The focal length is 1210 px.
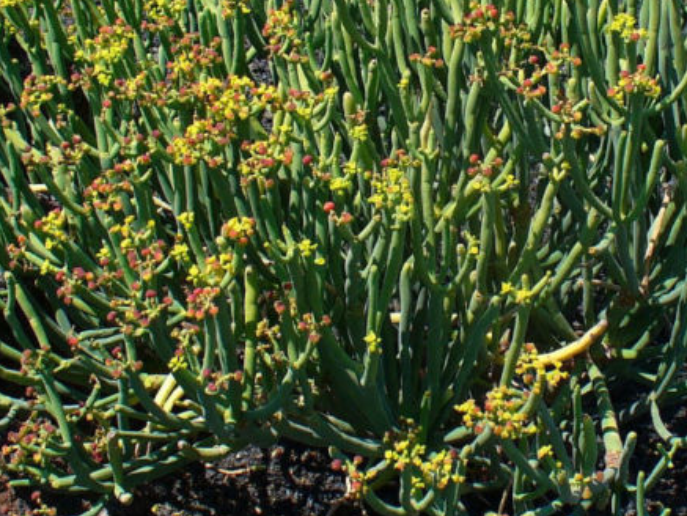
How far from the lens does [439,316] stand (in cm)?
228

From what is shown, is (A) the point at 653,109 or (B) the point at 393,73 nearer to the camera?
(A) the point at 653,109

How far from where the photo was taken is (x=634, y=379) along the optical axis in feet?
9.09

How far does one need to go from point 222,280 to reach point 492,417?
0.50 meters

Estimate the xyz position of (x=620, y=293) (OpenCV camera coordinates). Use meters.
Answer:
(0.60, 0.08, 2.59)

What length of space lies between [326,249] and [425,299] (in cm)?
39

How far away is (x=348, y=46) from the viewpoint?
260 centimetres

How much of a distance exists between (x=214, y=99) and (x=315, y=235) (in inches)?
12.7

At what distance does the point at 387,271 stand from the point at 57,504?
92 cm

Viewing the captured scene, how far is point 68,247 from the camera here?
231 centimetres

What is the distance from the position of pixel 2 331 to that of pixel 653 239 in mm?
1493

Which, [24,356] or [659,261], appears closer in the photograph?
[24,356]

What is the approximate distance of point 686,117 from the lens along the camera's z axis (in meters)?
2.47

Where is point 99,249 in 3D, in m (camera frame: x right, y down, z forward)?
(-0.50, -0.02, 2.50)

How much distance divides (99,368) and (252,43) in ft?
3.22

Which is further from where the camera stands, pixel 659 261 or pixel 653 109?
pixel 659 261

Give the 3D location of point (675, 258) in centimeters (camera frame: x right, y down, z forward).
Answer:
(71, 0, 253)

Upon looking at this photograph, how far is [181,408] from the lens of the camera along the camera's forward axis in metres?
2.64

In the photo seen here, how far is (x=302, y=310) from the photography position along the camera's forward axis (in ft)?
7.09

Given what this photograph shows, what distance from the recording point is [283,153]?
2.22 m

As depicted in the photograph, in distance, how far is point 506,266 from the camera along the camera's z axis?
2478 millimetres
